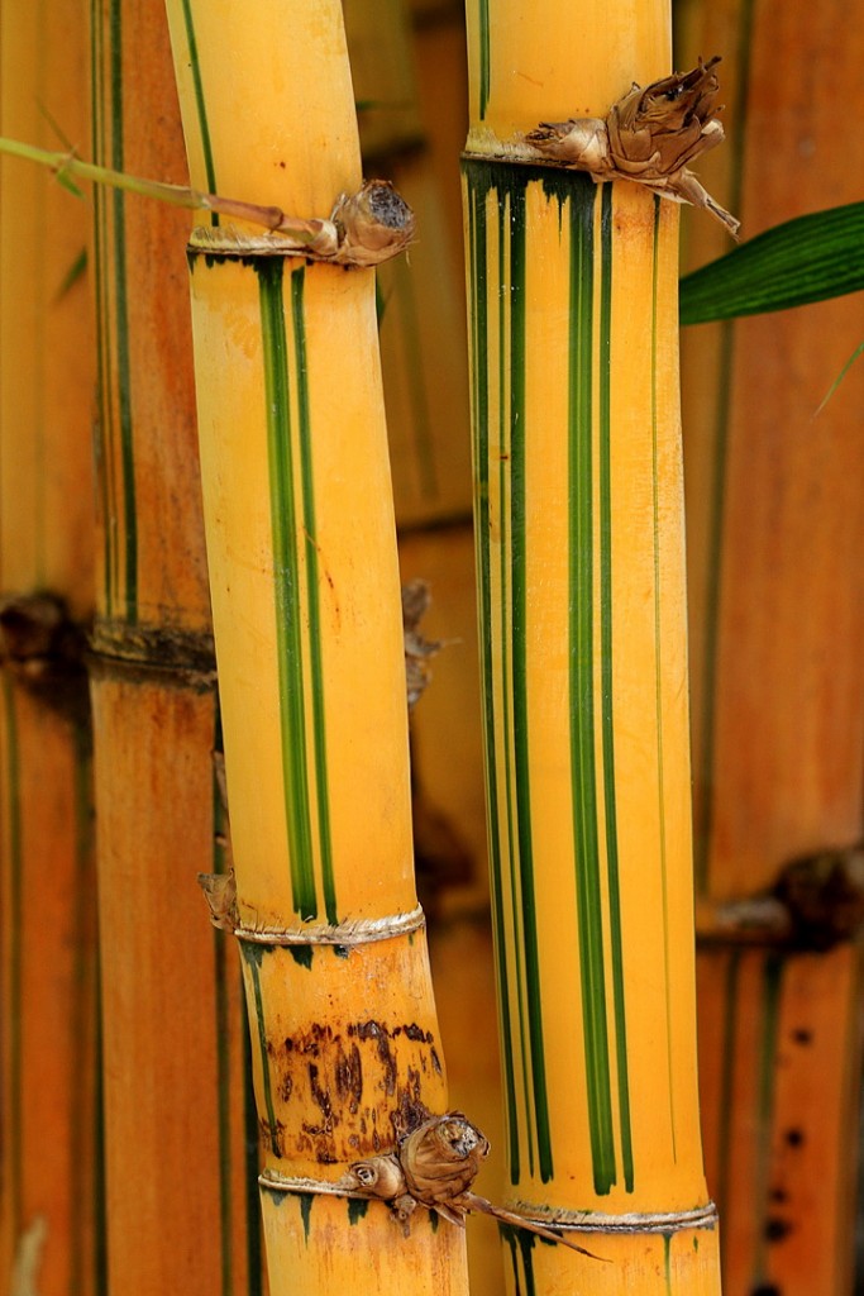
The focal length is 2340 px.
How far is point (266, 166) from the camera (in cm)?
84.5
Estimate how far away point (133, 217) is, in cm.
101.3
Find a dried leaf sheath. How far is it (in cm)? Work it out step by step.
Position in the image: (647, 139)
Opposite edges: (530, 144), (721, 133)
Apparent size = sqrt((721 - 530)**2 + (144 - 133)**2) = 191 px
Real size ~ 7.0 cm
Distance from the camera = focal length * real size / apparent size = 2340 * 7.0 / 191 = 85.8 cm
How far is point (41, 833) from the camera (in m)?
1.183
